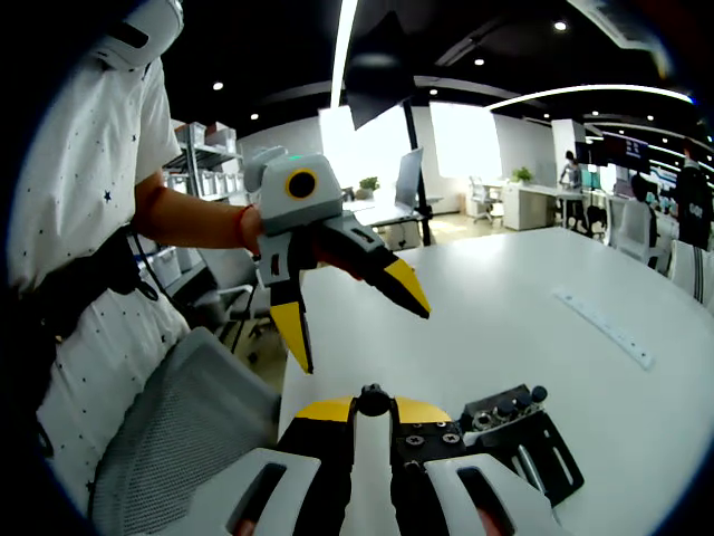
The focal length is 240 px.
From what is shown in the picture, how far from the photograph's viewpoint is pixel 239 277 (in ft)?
4.755

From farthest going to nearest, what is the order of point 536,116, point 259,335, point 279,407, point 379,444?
point 536,116
point 259,335
point 279,407
point 379,444

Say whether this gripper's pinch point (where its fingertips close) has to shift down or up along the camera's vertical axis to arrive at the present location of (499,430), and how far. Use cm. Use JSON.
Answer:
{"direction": "down", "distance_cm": 7.7}

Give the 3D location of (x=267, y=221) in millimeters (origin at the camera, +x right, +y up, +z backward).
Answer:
(-85, 53, -181)

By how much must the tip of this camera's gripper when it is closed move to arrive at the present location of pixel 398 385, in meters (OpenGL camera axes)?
(0.038, -0.077, -0.178)

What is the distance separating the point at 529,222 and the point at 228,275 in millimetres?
4070

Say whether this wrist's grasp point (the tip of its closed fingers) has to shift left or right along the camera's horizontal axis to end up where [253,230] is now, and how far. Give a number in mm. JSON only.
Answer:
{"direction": "left", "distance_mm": 124}

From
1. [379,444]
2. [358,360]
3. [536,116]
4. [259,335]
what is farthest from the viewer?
[536,116]

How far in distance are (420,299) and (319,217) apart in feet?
0.369

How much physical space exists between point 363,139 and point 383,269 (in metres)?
4.221

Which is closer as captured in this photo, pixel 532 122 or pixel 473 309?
pixel 473 309

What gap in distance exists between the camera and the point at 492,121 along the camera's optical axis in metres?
3.655

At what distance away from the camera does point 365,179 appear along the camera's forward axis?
9.665 feet

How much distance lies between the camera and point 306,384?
0.326 m

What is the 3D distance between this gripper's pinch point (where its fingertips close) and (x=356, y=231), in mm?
140

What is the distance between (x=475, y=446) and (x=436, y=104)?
16.795ft

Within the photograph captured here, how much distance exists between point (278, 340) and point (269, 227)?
5.221ft

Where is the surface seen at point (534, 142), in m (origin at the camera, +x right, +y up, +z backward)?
(3.953, 3.373, -3.811)

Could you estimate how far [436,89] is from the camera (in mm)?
3263

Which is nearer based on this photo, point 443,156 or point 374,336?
point 374,336

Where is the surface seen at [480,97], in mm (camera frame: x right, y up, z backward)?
(2358, 3935, -3403)

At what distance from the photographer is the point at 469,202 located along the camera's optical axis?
4.044 m

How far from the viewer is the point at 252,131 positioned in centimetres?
319.1

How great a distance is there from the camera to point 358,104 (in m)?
0.898

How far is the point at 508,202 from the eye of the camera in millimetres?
3253

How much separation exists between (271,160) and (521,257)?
0.710m

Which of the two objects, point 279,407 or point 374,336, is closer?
point 279,407
